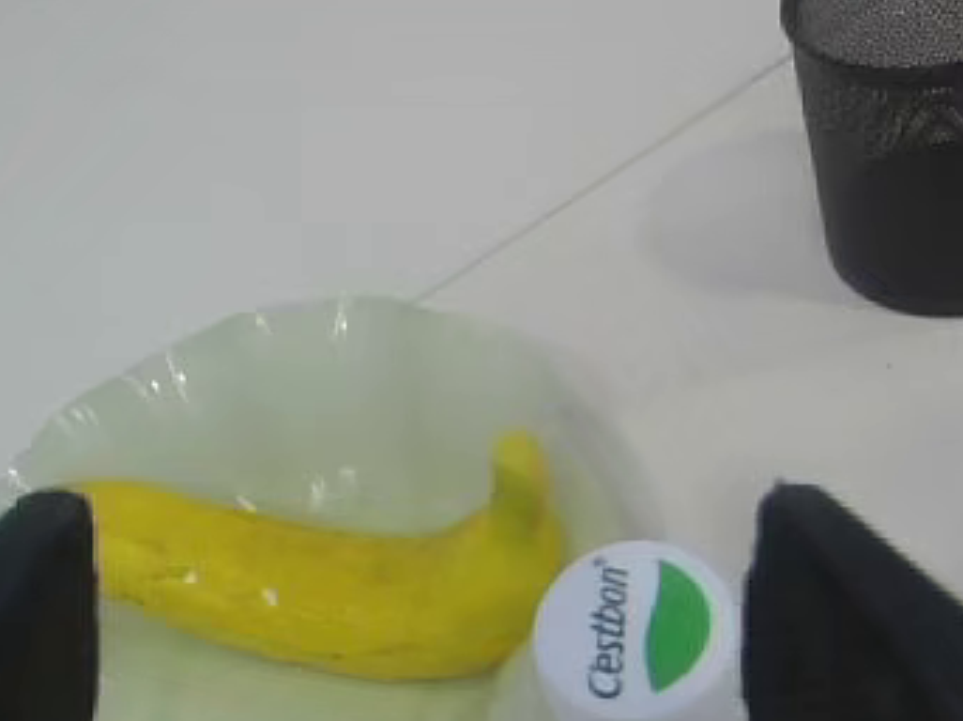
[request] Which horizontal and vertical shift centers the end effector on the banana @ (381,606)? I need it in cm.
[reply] 0.7 centimetres to the left and 17.3 centimetres down.
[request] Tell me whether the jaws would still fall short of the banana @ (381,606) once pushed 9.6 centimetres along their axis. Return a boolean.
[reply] True
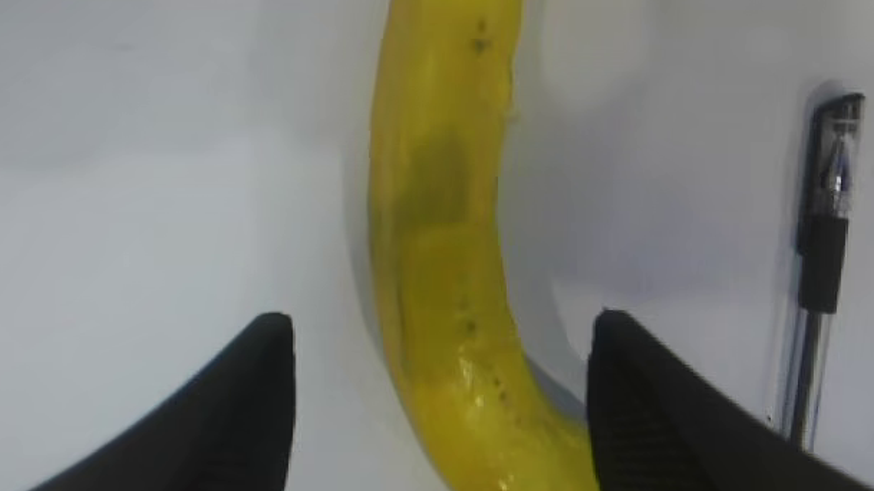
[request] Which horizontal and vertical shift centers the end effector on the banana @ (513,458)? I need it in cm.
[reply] 1.8 centimetres to the right and 5.3 centimetres down.
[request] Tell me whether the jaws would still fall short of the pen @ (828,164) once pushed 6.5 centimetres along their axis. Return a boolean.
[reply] True
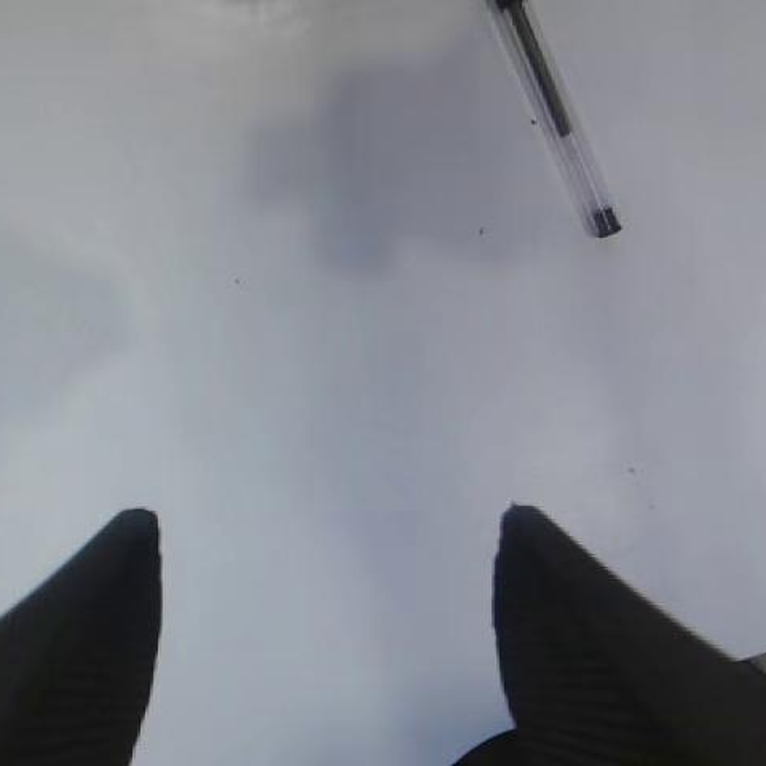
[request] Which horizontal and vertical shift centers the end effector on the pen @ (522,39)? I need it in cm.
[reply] 6.5 centimetres to the right and 7.7 centimetres up.
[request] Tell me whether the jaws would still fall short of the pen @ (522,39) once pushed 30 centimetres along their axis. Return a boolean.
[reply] False
